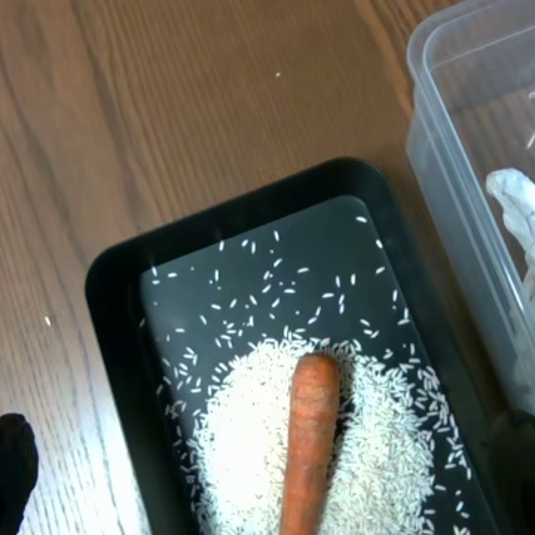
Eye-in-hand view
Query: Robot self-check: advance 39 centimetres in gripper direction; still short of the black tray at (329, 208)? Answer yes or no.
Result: no
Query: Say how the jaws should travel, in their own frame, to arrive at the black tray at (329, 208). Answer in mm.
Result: right by 46 millimetres, down by 29 millimetres, forward by 223 millimetres
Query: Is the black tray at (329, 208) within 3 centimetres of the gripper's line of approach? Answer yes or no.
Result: no
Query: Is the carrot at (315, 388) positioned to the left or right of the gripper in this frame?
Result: right
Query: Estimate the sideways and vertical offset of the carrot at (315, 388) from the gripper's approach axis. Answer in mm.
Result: right by 32 millimetres, down by 104 millimetres
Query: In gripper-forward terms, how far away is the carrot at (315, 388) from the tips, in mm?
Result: 139 millimetres
